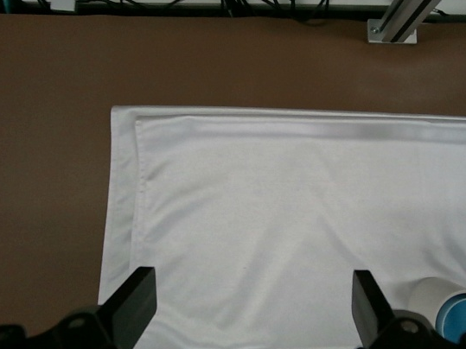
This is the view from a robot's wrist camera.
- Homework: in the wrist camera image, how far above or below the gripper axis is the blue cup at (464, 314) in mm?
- Down: 152 millimeters.
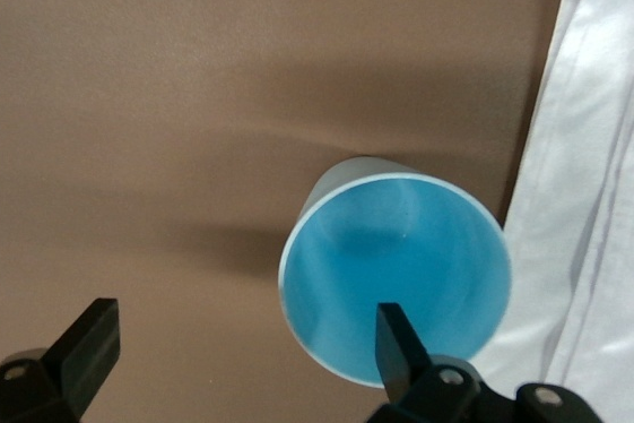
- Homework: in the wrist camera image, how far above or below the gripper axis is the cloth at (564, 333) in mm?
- Down: 35 millimeters.
